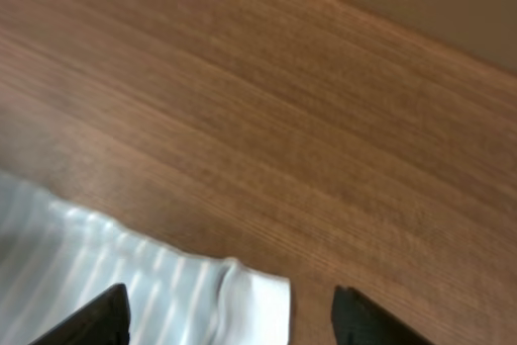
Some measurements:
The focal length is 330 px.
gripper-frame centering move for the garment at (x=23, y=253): 9.9cm left; 2.1cm down
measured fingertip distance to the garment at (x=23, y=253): 11.2cm
